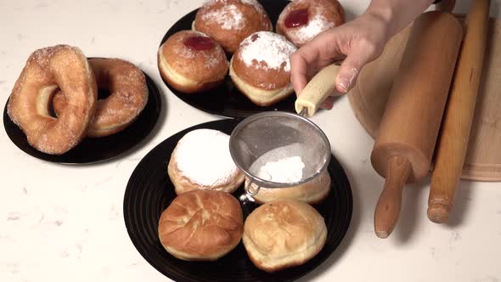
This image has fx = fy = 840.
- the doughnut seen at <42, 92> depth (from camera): 0.893 metres
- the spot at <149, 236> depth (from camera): 0.795 metres
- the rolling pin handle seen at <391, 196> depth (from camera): 0.775 metres
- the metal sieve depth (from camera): 0.834 metres
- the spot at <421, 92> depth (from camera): 0.855 metres
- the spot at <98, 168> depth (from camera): 0.886 metres
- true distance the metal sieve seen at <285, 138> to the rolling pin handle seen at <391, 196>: 0.124 metres
